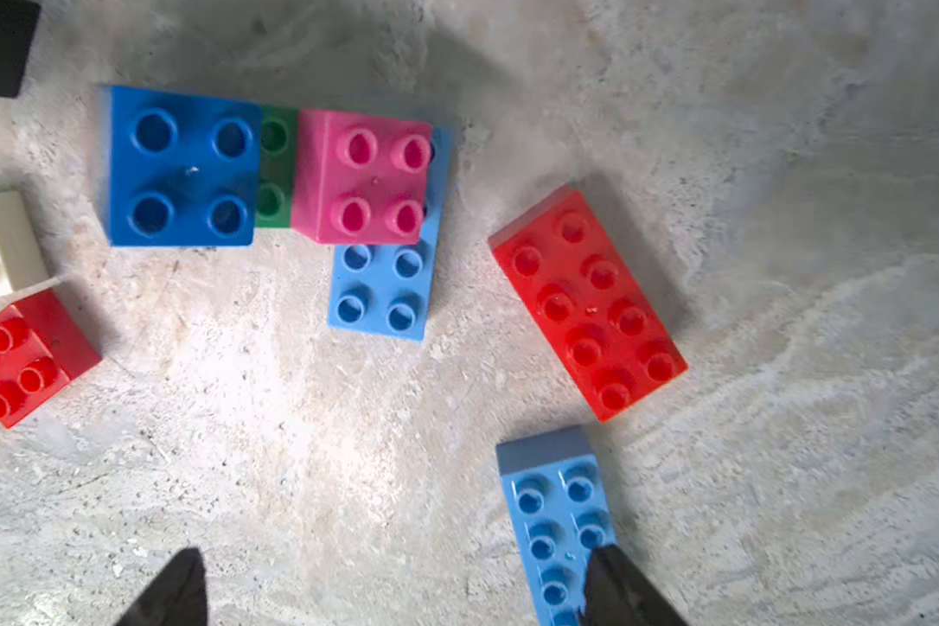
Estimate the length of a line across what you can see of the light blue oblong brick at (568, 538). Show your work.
Actual span ≈ 3.1 cm
Edge pixels: (520, 552), (613, 527)
Span in the image = √((613 − 520)² + (552 − 527)²) = 96 px
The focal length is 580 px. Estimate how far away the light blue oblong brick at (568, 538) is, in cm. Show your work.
Depth = focal length × actual span ÷ span in the image = 580 × 3.1 ÷ 96 = 18.7 cm
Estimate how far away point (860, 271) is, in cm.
18.9
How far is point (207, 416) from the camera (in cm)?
21.6
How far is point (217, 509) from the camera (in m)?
0.22
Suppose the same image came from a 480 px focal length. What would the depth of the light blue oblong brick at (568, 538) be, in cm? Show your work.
Depth = focal length × actual span ÷ span in the image = 480 × 3.1 ÷ 96 = 15.5 cm
